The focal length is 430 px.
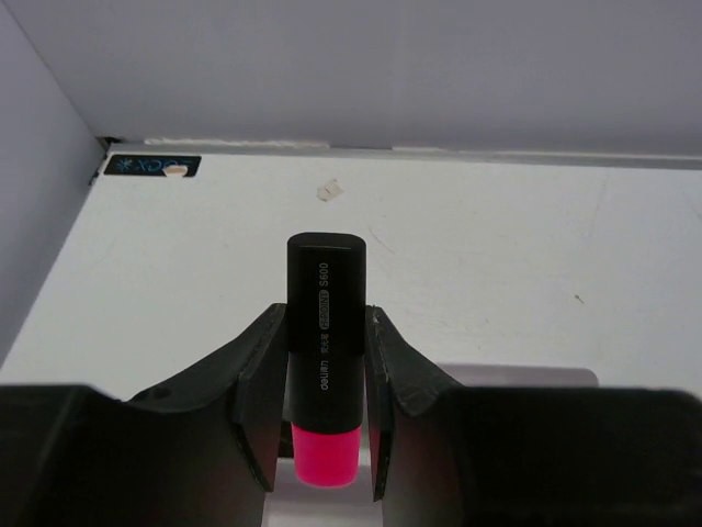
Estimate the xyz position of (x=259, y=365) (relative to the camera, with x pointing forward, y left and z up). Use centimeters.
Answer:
(9.1, 1.8, -2.1)

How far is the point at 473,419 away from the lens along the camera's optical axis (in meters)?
0.03

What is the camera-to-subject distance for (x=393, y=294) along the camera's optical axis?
0.40m

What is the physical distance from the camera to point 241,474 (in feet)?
0.24

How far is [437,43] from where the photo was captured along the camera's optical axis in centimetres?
40.9

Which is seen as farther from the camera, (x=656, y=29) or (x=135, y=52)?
(x=135, y=52)

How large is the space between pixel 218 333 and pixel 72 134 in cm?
32.7

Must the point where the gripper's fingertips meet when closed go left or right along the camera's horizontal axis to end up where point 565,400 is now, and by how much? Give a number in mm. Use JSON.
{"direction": "right", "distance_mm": 23}

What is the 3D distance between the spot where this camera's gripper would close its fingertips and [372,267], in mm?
266

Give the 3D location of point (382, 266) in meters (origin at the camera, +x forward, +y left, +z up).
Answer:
(0.413, -0.038, 0.001)

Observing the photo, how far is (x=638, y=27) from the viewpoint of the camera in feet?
1.25

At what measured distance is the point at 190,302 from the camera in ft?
1.31

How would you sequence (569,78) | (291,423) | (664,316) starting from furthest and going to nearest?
(569,78) > (664,316) > (291,423)

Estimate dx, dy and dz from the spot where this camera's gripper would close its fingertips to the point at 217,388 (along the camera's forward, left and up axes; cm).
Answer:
(-7.2, 1.7, -0.5)

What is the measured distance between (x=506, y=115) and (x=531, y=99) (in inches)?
1.18

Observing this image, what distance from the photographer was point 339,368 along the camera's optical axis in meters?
0.14

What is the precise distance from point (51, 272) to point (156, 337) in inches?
5.60

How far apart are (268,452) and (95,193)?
1.558 feet

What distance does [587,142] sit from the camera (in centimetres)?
49.4

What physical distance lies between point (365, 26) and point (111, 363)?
382 millimetres

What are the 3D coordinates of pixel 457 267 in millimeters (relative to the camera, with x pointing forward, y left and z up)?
(410, -110, 0)

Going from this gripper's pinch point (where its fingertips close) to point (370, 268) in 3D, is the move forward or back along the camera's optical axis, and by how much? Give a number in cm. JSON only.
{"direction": "forward", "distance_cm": 26.3}

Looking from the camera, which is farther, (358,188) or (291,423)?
(358,188)

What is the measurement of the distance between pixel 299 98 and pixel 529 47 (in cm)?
23.6

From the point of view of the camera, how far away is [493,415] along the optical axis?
0.106ft

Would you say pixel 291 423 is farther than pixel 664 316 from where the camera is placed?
No

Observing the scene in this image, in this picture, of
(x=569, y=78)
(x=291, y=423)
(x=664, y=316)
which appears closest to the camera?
(x=291, y=423)
